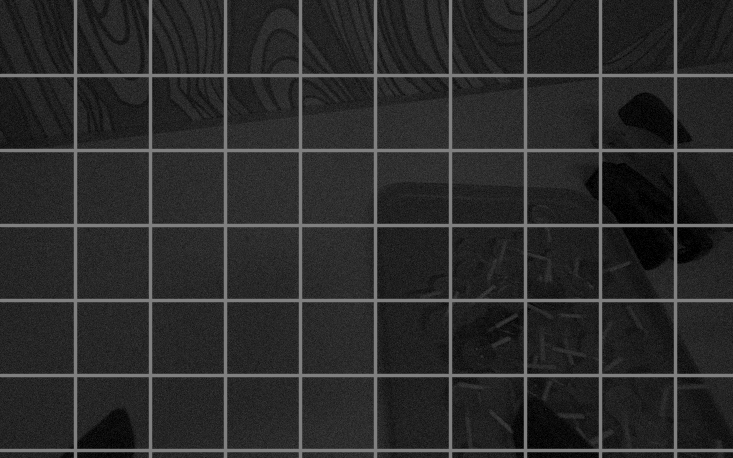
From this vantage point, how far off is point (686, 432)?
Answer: It's about 0.287 metres away.
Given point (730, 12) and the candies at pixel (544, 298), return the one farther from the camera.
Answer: I'd go with point (730, 12).
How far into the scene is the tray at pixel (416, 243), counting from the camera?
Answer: 0.347 metres.
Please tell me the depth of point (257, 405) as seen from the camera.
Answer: Depth: 0.251 metres.
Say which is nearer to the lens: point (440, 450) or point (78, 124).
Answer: The nearer one is point (440, 450).
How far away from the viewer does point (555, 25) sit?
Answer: Somewhere near 0.521 metres.
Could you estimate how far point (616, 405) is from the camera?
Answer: 0.288 metres from the camera.
